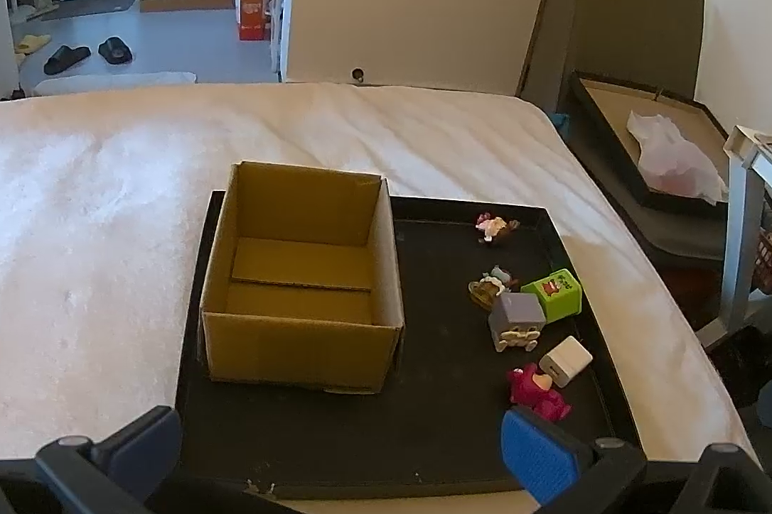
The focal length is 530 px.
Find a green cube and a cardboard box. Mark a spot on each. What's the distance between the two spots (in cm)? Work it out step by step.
Green cube: pixel (559, 291), depth ≈ 52.6 cm
Cardboard box: pixel (303, 304), depth ≈ 52.5 cm
Offset across the image ≈ 26.8 cm
Depth offset = 52.6 - 52.5 = 0.1 cm
Distance = √(offset across the image² + depth offset²) = √(26.8² + 0.1²) = 26.8 cm
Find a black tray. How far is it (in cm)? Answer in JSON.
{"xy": [425, 435], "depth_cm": 44.6}
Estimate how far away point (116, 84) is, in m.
1.87
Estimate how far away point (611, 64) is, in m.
0.98
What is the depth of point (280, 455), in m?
0.42
